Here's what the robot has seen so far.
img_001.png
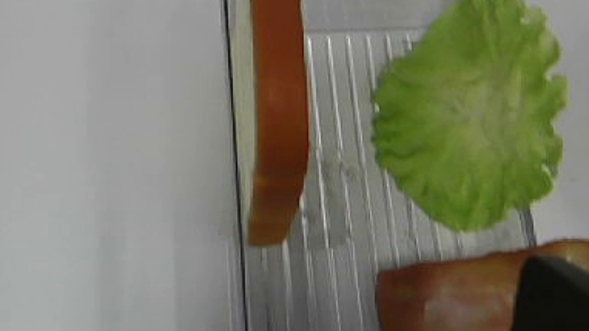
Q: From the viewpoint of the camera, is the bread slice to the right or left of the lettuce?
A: left
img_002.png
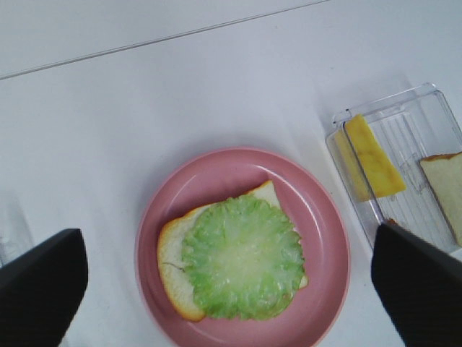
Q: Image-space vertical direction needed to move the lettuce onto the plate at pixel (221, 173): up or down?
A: up
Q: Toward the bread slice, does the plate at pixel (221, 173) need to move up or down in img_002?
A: down
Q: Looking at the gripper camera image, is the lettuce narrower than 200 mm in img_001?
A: Yes
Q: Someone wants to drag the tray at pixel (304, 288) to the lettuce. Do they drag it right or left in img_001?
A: right
